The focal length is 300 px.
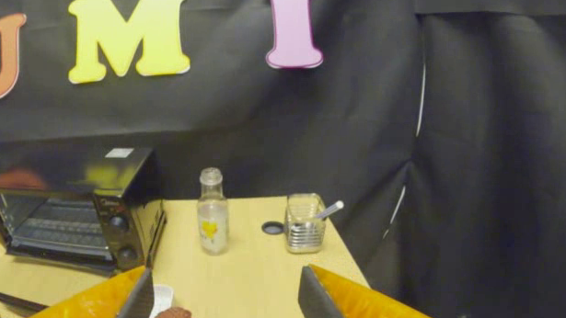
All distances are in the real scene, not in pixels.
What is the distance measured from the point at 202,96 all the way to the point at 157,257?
485 mm

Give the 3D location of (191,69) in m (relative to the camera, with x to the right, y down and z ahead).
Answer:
(-0.235, -0.276, 0.730)

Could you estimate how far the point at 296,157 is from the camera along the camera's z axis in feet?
2.885

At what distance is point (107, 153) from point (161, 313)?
414mm

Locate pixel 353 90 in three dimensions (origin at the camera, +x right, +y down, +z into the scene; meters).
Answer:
(0.217, -0.226, 0.841)

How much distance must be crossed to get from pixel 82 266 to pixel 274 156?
607mm

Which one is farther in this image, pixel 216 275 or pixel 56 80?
pixel 56 80

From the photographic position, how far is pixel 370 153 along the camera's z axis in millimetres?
921

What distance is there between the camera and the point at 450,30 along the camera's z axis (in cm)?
67.6

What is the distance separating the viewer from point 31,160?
0.491 meters

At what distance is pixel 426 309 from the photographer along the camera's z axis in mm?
788

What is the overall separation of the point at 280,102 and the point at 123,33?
49.0 centimetres

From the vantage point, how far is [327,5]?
732 millimetres

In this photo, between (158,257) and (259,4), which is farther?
(259,4)

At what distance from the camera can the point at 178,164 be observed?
2.656 ft

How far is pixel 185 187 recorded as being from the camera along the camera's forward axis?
33.04 inches

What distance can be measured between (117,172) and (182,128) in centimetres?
33.6

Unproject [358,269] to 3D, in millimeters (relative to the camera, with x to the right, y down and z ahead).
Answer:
(153, 234, 514)

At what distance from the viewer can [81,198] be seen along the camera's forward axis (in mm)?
383

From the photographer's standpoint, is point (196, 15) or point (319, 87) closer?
point (196, 15)

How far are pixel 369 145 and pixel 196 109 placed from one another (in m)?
0.539
